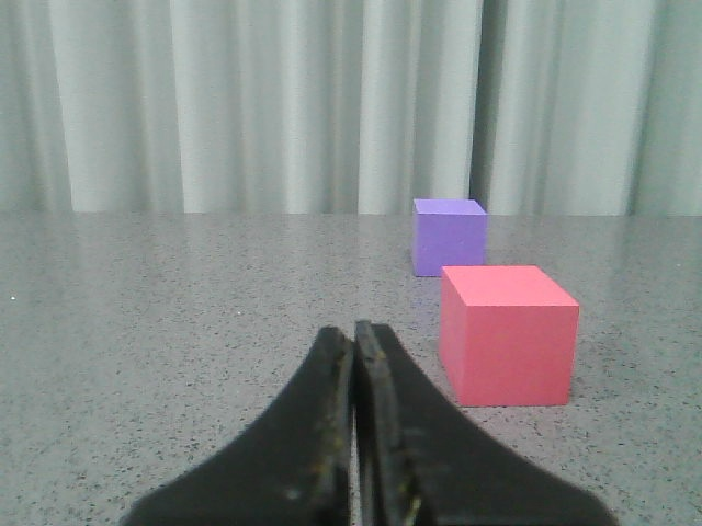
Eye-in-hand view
Q1. Please report the distance between the lens and the pinkish-red cube. Reply in plain English.
A1. Approximately 28.5cm.

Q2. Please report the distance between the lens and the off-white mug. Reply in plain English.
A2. I can't see the off-white mug here.

